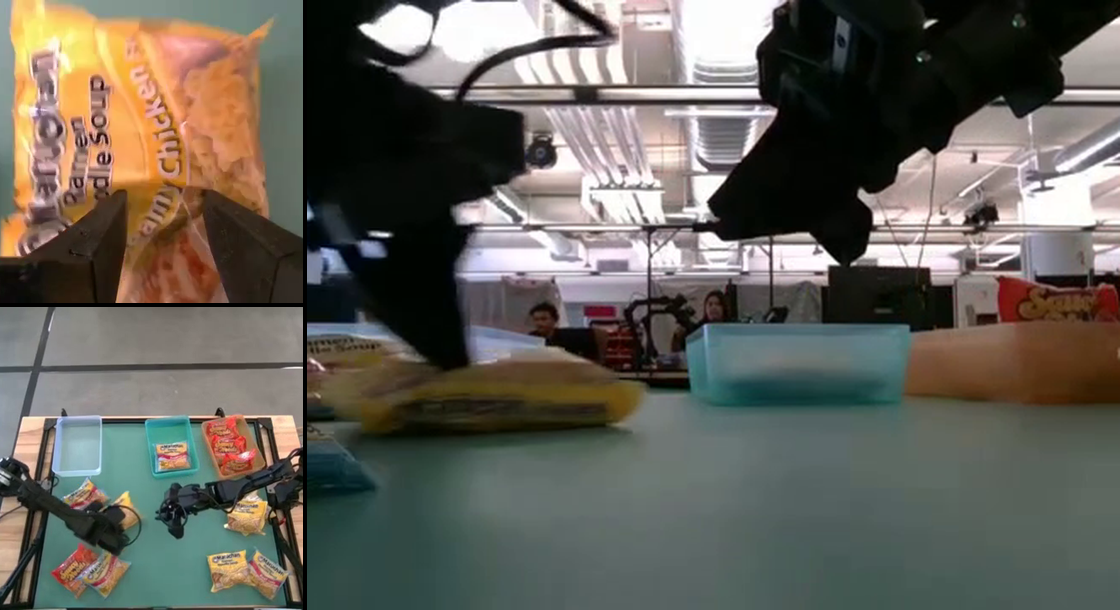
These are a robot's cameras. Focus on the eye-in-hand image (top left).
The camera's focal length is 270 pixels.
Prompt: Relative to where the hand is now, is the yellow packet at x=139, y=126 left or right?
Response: For the yellow packet at x=139, y=126, it's left.

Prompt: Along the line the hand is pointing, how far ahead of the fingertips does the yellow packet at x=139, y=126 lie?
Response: Still 7mm.

